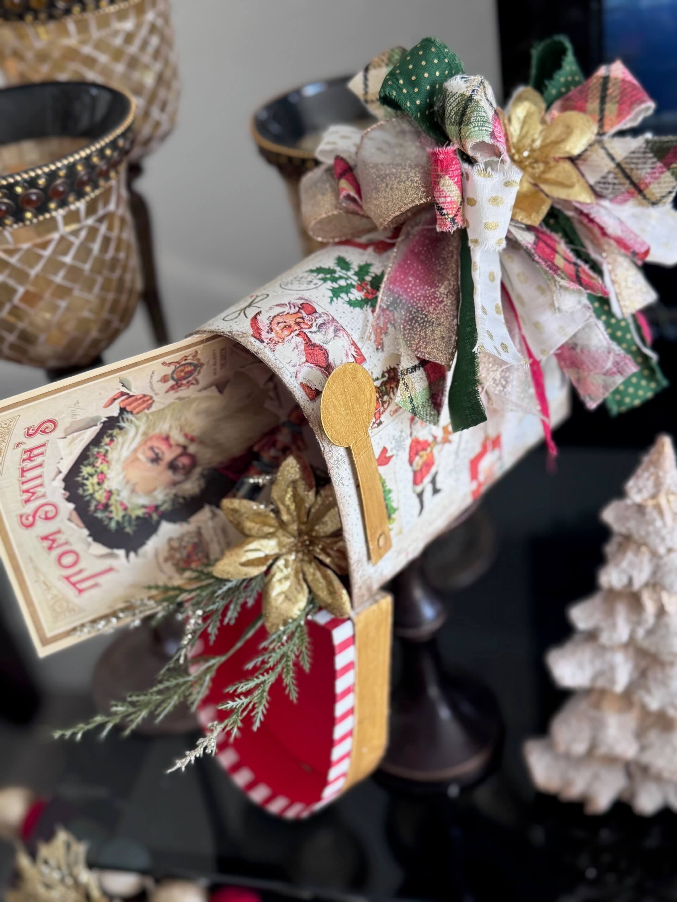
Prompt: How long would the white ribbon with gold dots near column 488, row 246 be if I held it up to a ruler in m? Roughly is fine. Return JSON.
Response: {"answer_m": 0.08}

